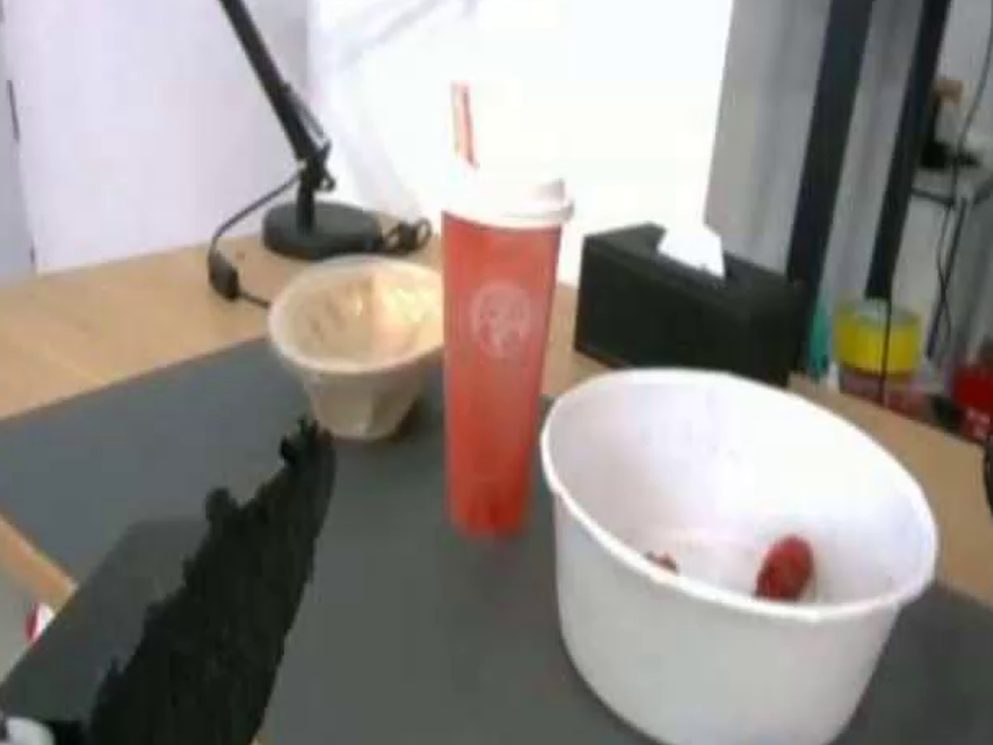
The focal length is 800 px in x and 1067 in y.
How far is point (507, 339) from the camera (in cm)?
51.0
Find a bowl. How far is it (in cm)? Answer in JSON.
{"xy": [688, 464], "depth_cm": 57.8}
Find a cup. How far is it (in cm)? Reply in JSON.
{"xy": [502, 224], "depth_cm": 47.9}
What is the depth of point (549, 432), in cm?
47.7
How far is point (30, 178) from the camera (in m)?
1.145
